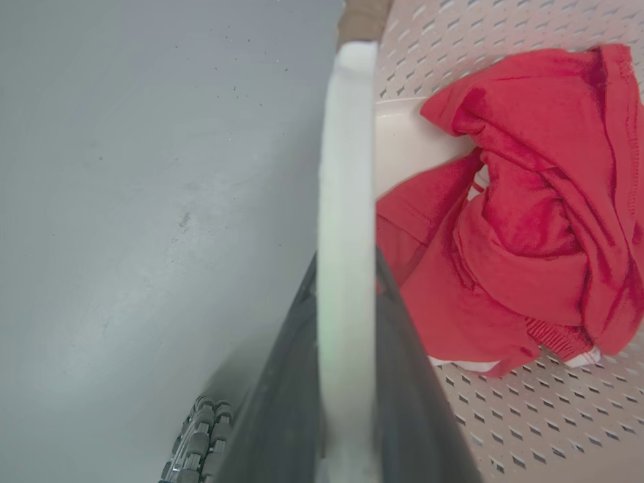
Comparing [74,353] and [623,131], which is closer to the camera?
[623,131]

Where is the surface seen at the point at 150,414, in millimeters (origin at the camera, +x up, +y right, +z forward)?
(-135, -133, 272)

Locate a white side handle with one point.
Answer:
[344, 167]

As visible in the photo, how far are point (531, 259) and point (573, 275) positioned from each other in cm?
3.1

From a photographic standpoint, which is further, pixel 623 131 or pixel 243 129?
pixel 243 129

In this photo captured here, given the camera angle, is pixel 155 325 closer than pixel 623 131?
No

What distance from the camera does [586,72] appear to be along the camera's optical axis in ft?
0.63

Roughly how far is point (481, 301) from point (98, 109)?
0.980 feet

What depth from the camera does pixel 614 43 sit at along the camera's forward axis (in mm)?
183

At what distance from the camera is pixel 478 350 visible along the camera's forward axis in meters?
0.21

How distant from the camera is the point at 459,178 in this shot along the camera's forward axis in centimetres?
23.4

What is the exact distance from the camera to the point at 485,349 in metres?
0.21

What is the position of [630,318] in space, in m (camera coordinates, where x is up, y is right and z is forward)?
(-0.053, 0.208, 0.199)

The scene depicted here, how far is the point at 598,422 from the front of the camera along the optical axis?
20.2cm

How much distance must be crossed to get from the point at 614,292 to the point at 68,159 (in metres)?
0.39

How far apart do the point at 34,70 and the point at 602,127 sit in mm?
397

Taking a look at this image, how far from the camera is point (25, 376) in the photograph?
10.24 inches

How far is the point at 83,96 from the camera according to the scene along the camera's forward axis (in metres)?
0.24
